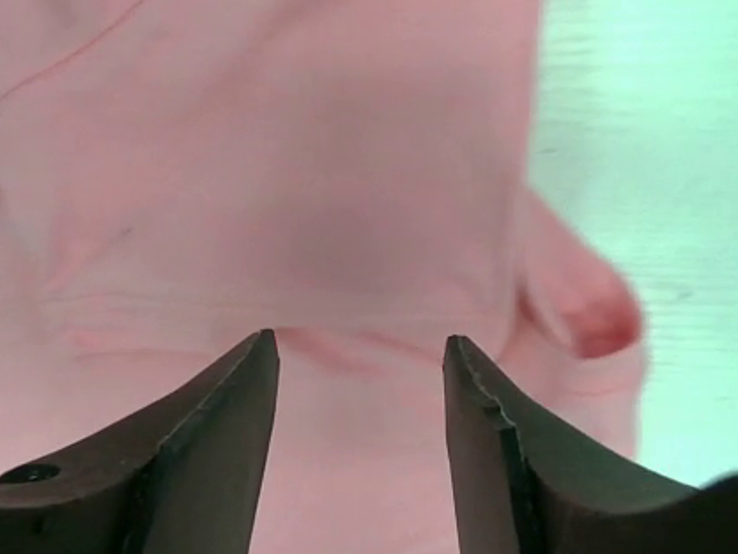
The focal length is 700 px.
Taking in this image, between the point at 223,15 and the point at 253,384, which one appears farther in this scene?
the point at 223,15

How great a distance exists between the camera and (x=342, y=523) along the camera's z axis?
26.7 centimetres

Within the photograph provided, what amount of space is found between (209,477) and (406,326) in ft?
0.506

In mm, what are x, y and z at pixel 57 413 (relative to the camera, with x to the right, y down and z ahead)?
(-118, 52, 265)

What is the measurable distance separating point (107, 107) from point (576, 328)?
172mm

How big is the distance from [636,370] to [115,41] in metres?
0.204

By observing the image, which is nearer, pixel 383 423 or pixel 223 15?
pixel 223 15

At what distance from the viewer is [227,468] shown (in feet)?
0.348

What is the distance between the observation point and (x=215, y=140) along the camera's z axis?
9.01 inches

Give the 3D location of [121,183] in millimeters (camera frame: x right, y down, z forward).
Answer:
(-84, -32, 237)

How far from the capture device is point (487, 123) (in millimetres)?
223

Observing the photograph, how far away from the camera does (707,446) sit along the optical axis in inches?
9.71

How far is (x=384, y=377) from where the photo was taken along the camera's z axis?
0.251m

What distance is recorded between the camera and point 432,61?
0.722 feet

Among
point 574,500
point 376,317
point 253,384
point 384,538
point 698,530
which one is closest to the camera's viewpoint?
point 698,530

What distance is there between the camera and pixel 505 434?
9.2 centimetres

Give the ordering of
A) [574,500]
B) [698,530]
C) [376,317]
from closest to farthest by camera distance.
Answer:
1. [698,530]
2. [574,500]
3. [376,317]

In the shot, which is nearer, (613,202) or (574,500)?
(574,500)

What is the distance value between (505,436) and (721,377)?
0.600 ft

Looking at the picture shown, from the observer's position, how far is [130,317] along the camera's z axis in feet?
0.826

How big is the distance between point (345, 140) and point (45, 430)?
0.529 feet

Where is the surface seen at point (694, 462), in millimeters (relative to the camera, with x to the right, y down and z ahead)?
(119, 68, 249)

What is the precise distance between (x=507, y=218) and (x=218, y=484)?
0.156 m
